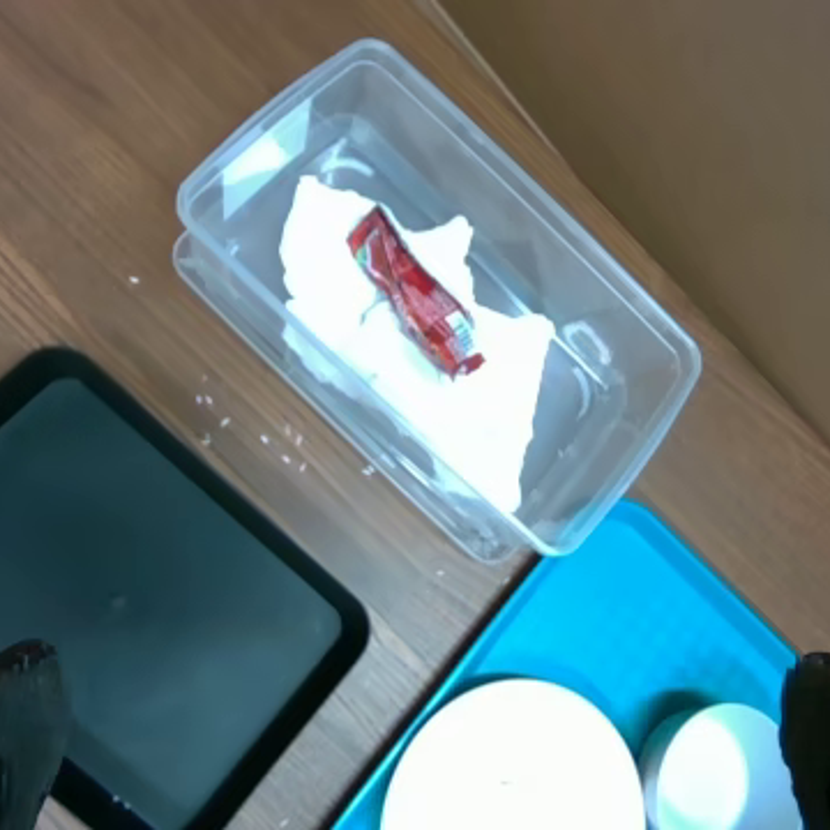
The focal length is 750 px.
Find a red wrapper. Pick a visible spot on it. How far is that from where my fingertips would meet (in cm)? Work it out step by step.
Where the fingertips would meet: at (422, 681), depth ≈ 9.5 cm
Red wrapper: at (429, 310), depth ≈ 53.0 cm
Ahead = object depth - fingertip depth = 53.0 - 9.5 = 43.5 cm
Right of the fingertips ≈ 0.1 cm
Down from the fingertips ≈ -10.9 cm
Straight-line distance = √(ahead² + right² + down²) = √(43.5² + 0.1² + (-10.9)²) = 44.8 cm
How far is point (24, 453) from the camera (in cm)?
46.1
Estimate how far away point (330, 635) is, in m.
0.497
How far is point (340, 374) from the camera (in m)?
0.498
